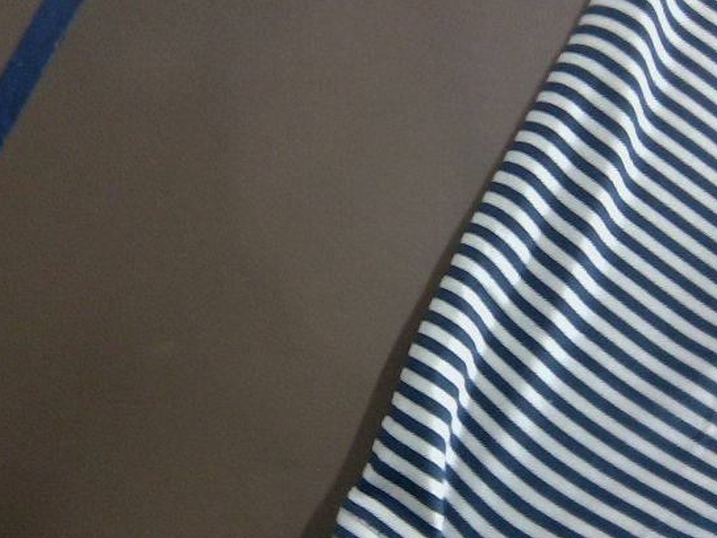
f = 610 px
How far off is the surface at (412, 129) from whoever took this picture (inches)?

7.0 inches

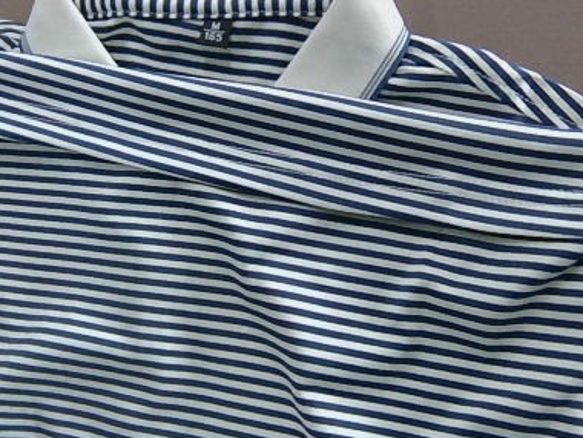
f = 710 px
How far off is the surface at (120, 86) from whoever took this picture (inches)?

13.1 inches

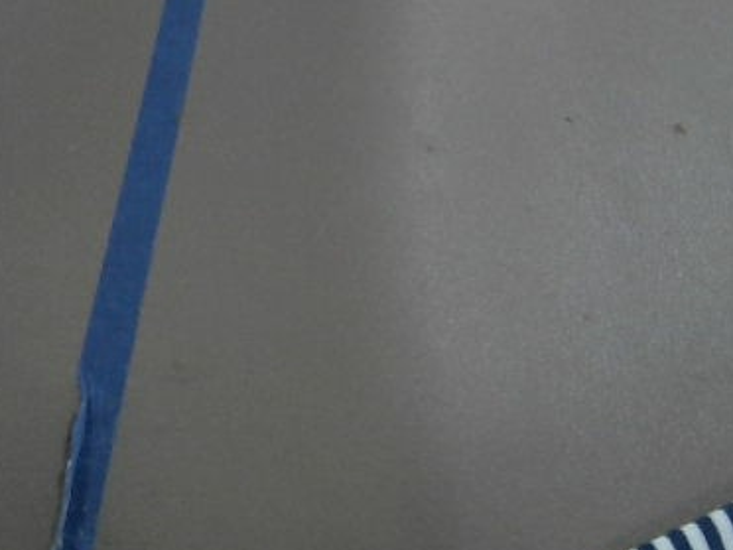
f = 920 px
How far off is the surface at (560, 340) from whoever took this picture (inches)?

7.8 inches

